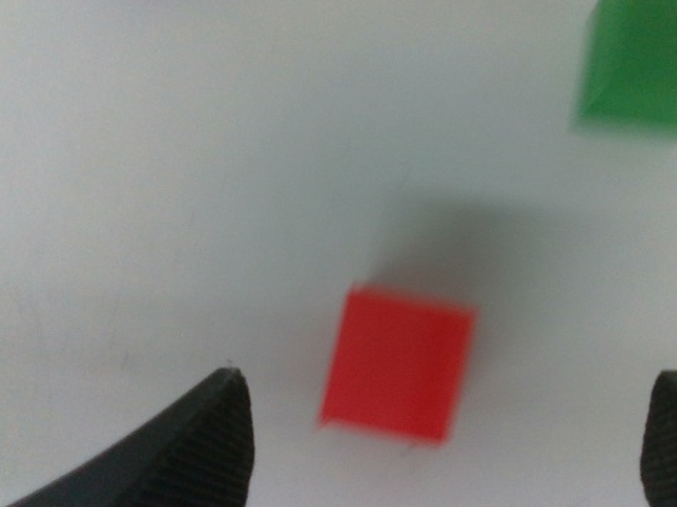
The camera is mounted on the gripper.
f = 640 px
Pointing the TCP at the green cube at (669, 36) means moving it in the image up.
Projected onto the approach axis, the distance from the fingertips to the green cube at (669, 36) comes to 142 millimeters.
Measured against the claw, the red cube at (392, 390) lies left.
